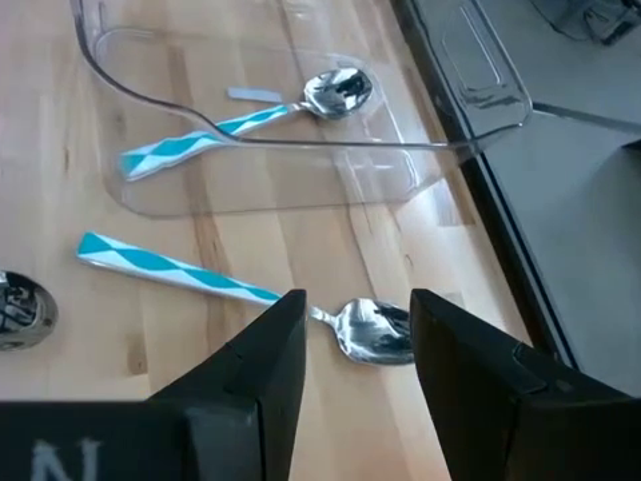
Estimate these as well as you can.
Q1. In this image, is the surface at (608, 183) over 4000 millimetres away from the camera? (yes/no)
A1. no

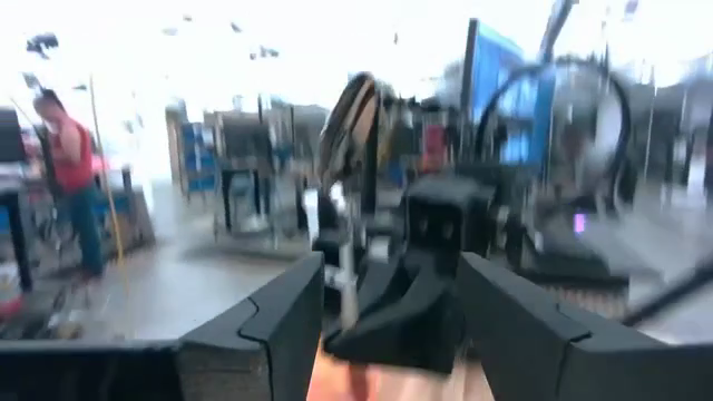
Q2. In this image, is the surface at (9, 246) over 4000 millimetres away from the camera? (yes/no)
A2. no

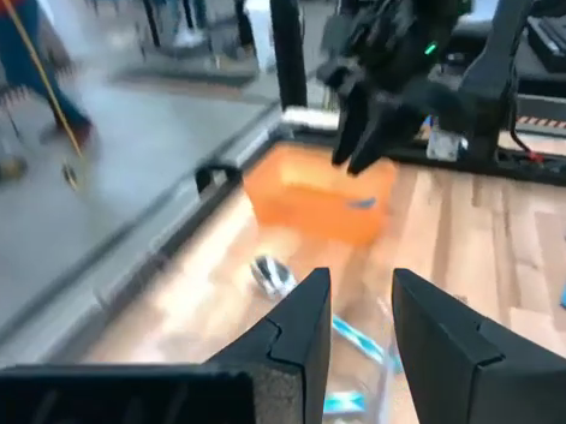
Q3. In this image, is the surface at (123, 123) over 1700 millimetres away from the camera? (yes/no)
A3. yes

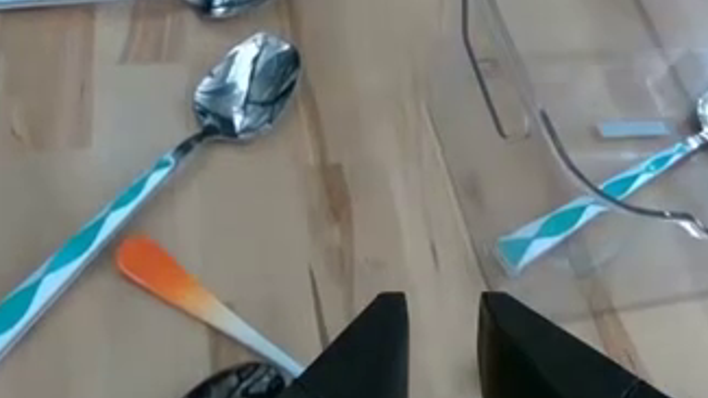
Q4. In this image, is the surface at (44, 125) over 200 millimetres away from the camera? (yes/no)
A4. yes

